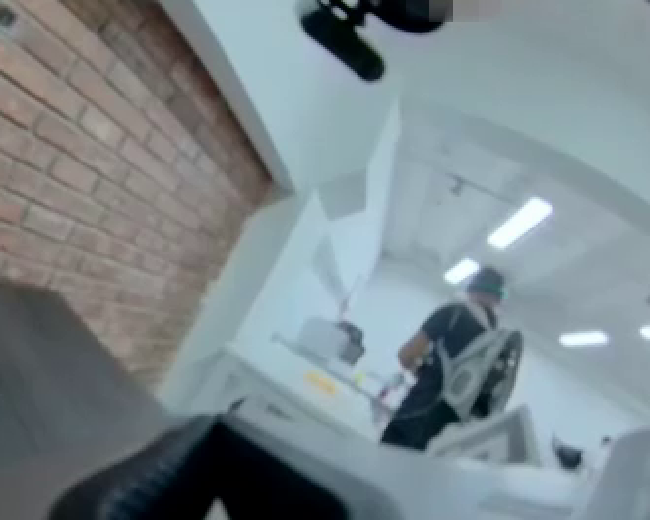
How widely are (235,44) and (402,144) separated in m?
2.918

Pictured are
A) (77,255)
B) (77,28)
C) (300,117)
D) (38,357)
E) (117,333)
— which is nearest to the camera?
(38,357)

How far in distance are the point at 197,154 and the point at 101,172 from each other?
0.317 meters

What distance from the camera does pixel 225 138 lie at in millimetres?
858

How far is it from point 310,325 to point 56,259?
6.310ft

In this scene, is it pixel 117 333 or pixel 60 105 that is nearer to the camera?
pixel 60 105

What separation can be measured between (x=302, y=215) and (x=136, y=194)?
0.707 metres

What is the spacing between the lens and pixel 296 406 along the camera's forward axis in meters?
0.892

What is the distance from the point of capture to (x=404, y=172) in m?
3.692

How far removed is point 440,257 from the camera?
222.63 inches

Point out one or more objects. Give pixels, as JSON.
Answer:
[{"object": "person", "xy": [454, 353]}]

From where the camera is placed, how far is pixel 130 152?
0.556 m

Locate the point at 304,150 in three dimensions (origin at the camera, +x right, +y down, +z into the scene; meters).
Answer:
(-0.063, -0.415, 1.122)

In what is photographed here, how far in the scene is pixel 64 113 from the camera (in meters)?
0.373

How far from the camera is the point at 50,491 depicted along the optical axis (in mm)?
139

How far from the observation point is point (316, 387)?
1151mm

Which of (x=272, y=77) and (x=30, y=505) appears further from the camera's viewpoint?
(x=272, y=77)

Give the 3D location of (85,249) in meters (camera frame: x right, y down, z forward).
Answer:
(-0.532, -0.029, 0.526)
